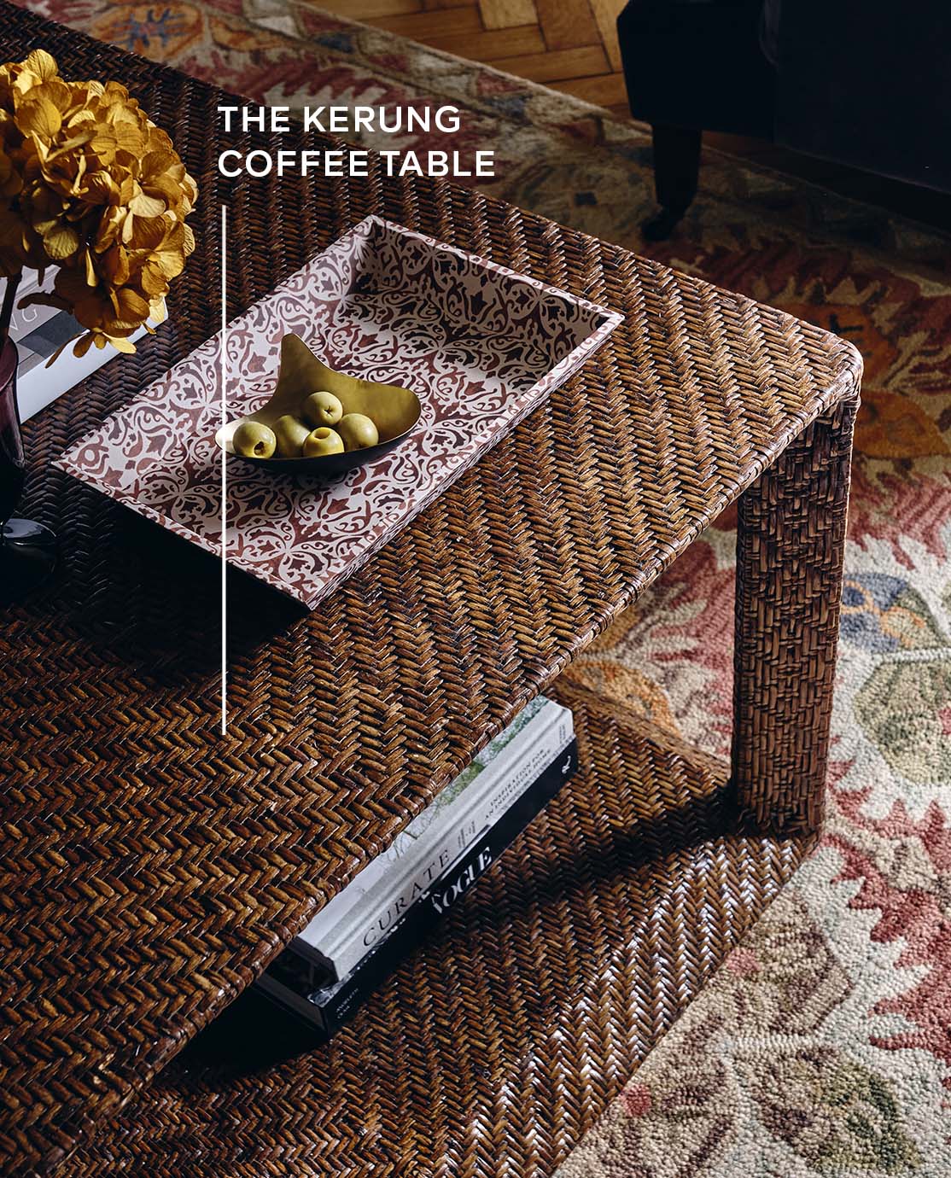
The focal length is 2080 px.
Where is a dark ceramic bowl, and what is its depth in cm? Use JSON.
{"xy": [349, 393], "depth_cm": 134.9}
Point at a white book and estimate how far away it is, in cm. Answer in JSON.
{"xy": [435, 840], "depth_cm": 145.6}
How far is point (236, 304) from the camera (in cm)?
142.9
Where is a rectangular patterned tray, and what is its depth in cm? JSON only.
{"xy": [356, 334], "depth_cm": 143.1}
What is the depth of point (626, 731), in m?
1.654
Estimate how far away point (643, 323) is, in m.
1.377
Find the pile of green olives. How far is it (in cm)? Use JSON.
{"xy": [307, 431], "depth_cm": 131.8}
